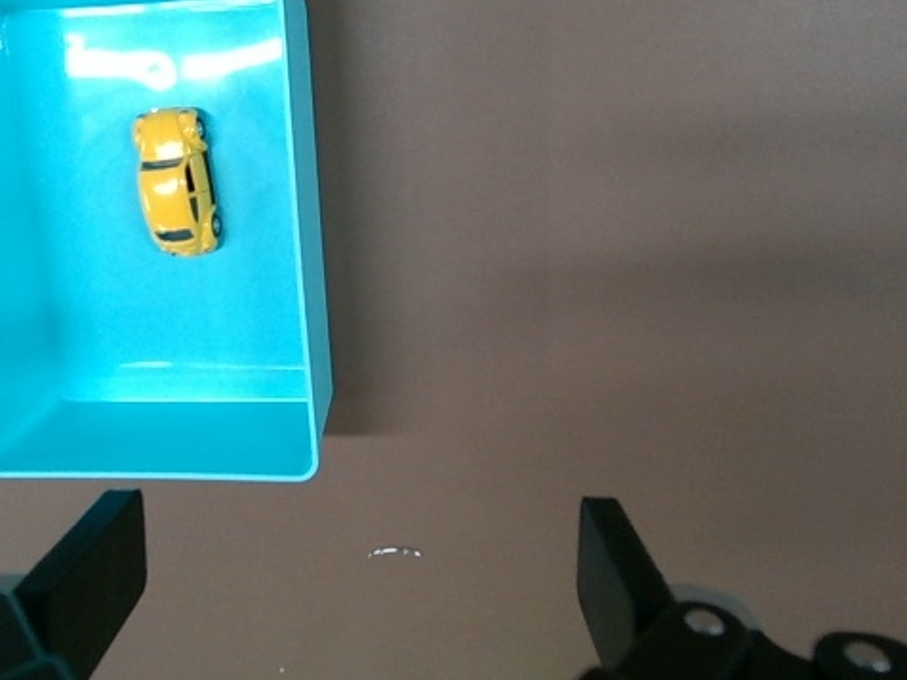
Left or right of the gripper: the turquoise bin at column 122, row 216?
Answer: left
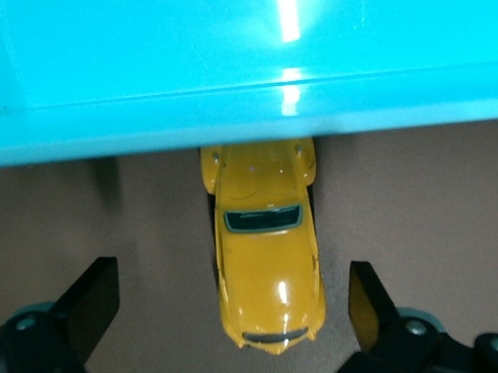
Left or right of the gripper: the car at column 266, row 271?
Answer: right
